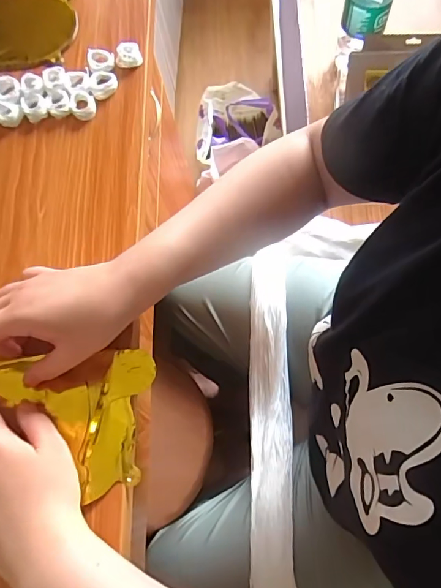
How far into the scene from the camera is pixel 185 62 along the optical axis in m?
1.553

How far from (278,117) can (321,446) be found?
91.6cm

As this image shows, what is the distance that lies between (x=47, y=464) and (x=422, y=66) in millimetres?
400

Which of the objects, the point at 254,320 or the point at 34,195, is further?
the point at 254,320

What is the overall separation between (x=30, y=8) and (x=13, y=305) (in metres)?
0.436

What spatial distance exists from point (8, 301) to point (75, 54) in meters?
0.338

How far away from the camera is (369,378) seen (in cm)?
31.1

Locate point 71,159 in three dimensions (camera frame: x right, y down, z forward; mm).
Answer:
(-155, -142, 491)

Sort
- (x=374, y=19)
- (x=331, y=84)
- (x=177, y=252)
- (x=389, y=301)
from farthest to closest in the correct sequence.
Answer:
(x=331, y=84)
(x=374, y=19)
(x=177, y=252)
(x=389, y=301)

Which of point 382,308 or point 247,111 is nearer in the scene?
point 382,308

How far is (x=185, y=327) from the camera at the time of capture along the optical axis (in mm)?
693

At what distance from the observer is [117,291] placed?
37.8 centimetres

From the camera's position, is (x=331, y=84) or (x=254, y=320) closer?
(x=254, y=320)

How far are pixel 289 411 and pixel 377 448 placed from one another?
0.997 feet

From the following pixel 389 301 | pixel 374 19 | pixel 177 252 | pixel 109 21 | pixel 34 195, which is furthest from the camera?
pixel 374 19

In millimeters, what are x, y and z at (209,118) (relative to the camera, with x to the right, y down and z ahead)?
(-24, -452, 1154)

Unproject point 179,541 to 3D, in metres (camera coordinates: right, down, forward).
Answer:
(-0.049, 0.316, 0.571)

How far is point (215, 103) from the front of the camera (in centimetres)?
119.1

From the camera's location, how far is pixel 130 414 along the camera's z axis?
1.314 feet

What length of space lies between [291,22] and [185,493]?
1.152m

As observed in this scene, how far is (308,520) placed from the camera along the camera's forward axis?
52.5 centimetres

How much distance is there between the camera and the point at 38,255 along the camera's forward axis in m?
0.469

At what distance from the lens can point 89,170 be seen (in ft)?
1.604
